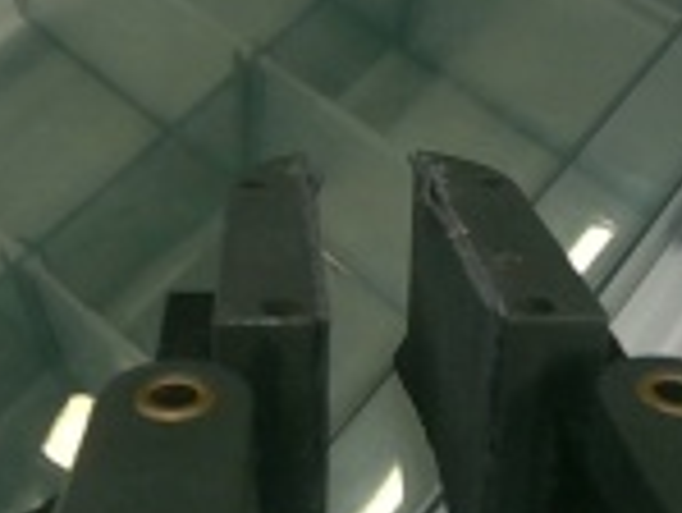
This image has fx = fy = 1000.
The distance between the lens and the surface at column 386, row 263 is 18 cm.
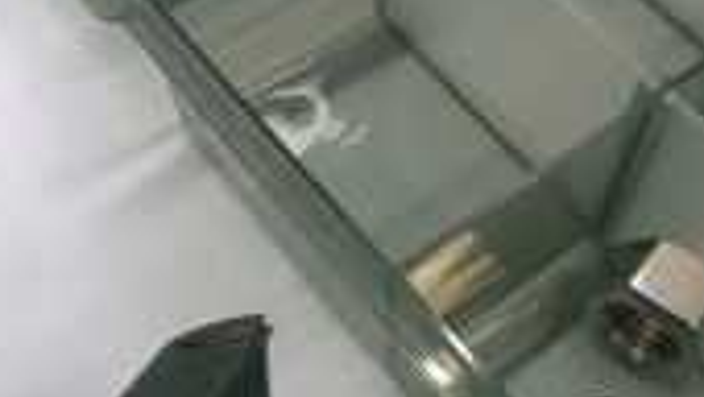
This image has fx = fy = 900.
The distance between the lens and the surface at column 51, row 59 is 18 cm.
